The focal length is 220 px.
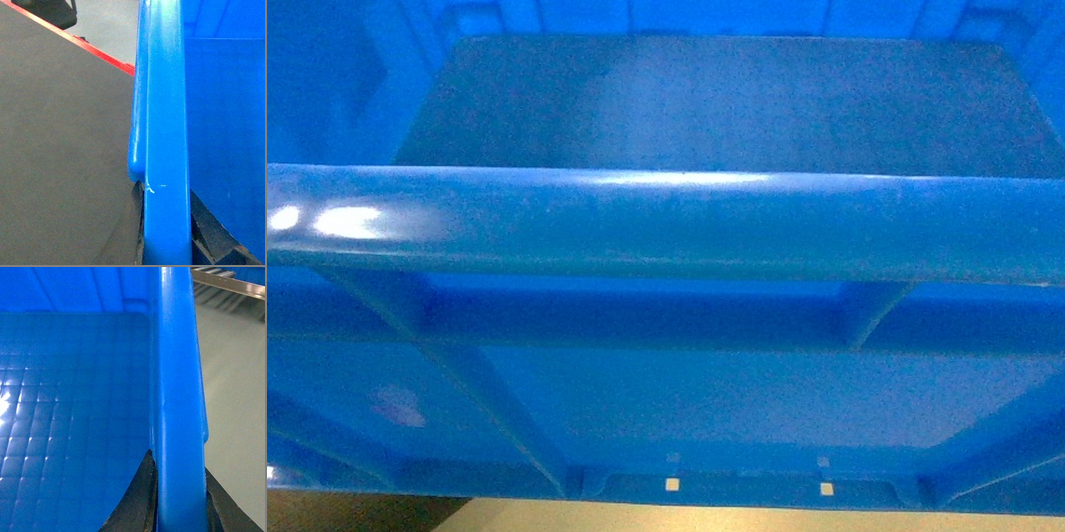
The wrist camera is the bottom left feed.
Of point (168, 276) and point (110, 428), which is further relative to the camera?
point (110, 428)

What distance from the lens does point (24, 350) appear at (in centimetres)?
28.4

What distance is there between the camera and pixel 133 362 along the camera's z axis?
0.883 feet

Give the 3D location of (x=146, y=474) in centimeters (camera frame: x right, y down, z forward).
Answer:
(0.5, 2.6, 7.5)

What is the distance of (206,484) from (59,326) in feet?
0.893

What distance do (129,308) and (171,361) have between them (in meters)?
0.215

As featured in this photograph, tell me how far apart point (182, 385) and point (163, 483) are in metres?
0.036

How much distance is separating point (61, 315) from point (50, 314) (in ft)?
0.049

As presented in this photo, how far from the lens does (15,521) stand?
0.217 meters

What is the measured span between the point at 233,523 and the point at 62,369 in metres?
0.251

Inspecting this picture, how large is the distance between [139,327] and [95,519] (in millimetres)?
222

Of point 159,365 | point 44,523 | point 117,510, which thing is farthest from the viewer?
point 44,523

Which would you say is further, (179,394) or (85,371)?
(85,371)

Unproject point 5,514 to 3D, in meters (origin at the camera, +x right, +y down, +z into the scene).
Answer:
(-0.122, 0.111, 0.221)

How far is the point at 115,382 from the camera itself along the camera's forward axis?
260mm

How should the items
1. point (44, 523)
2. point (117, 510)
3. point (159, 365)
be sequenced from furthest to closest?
point (44, 523) → point (159, 365) → point (117, 510)

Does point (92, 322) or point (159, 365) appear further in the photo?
point (92, 322)

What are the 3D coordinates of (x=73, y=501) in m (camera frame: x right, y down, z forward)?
(-0.056, 0.099, 0.215)

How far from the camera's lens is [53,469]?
22.9cm

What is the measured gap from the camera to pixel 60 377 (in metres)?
0.269

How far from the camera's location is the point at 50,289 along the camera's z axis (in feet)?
0.937

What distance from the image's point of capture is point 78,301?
28.5 cm

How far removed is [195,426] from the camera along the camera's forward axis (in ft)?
0.252
